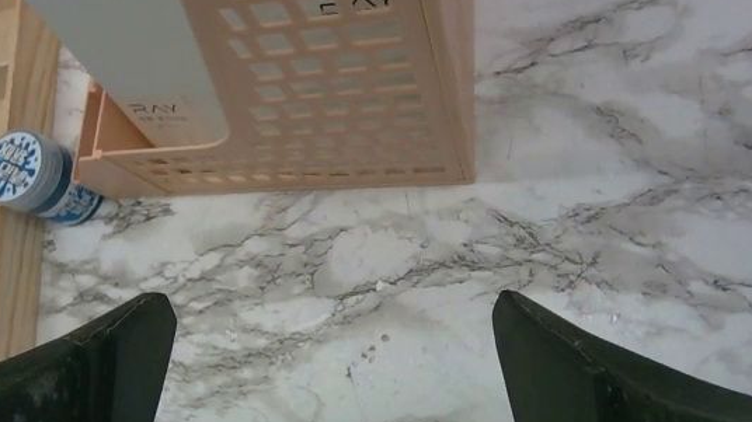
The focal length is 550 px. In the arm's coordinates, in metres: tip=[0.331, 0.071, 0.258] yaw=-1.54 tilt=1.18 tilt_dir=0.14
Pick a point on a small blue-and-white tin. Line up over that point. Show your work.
Small blue-and-white tin: pixel (27, 168)
Spot straight below the gripper: (444, 360)
Error right in the image: about -0.306 m
Error up in the image: about 0.149 m
Image right, in the arm's axes = (cos(yaw), sin(yaw)) = (cos(-1.54), sin(-1.54)) = (0.031, -1.000)
Image up, in the arm's axes = (-sin(yaw), cos(yaw)) = (1.000, 0.031)
Move = error right * image right + error up * image up = -0.306 * (0.031, -1.000) + 0.149 * (1.000, 0.031) = (0.140, 0.311) m
New position = tip + move = (0.331, 0.071) + (0.140, 0.311) = (0.471, 0.382) m
Length of the move = sqrt(0.140^2 + 0.311^2) = 0.341 m
Lined up before the move (within 0.02 m)? 0.341 >= 0.02, so no
